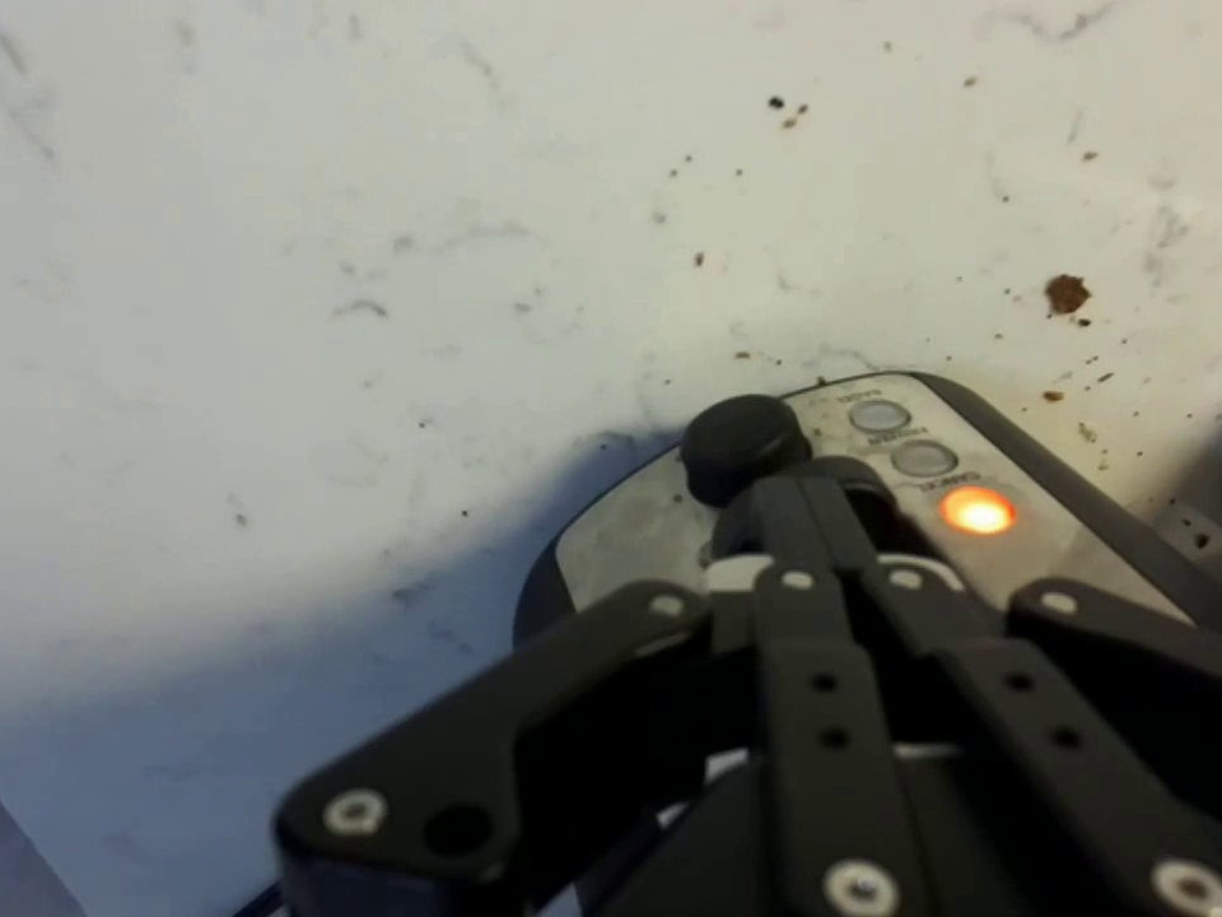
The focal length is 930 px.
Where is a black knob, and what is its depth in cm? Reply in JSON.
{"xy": [746, 443], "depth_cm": 19.9}
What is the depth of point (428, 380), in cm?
22.5
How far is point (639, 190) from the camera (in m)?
0.21
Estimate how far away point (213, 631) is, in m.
0.24
